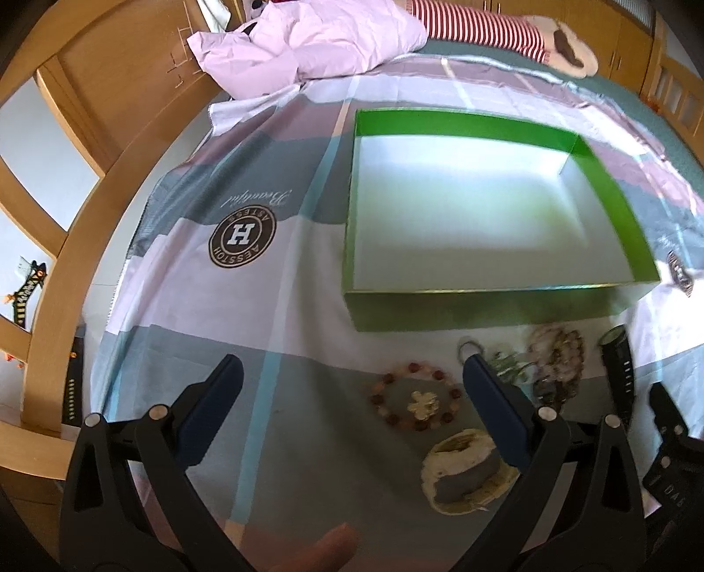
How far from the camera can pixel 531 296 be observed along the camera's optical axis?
13.9 cm

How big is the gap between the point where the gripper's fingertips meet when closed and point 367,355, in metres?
0.073

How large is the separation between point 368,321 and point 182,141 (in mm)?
497

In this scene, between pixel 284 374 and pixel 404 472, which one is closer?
pixel 404 472

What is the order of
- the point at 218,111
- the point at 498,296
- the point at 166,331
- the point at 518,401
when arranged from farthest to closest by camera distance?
the point at 218,111 > the point at 166,331 > the point at 498,296 > the point at 518,401

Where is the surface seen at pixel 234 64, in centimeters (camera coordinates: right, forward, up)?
(-21.8, 35.0, 40.4)

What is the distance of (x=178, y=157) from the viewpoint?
1.287 ft

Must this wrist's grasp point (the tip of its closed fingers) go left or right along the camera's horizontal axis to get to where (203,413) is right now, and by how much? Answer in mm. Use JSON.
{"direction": "left", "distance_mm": 47}

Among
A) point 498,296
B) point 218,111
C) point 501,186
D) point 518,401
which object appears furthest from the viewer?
point 218,111

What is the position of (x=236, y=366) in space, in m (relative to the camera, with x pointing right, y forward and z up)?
(-0.046, 0.097, -0.034)

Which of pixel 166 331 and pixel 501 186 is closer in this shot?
pixel 166 331

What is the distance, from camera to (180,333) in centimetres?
22.4

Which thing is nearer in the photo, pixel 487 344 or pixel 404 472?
pixel 404 472

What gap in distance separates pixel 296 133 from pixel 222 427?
38.0cm

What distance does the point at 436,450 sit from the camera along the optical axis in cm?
14.9

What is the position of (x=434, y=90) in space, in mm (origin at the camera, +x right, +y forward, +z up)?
(152, 391, 347)

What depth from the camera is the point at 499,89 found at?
0.395m

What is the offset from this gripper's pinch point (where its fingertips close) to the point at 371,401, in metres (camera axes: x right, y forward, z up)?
(0.014, 0.052, -0.053)

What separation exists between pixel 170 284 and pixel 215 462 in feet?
0.630

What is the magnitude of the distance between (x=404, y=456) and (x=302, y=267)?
17.8 centimetres

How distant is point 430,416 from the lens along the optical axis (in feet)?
0.561

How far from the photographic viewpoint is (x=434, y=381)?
0.183 metres

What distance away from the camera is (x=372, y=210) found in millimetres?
262

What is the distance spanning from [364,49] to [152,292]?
57.9cm

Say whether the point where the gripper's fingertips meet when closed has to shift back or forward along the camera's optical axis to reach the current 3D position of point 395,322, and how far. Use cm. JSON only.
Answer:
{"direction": "forward", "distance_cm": 5.6}

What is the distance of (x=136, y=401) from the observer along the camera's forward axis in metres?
0.189

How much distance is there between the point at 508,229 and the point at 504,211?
0.077 feet
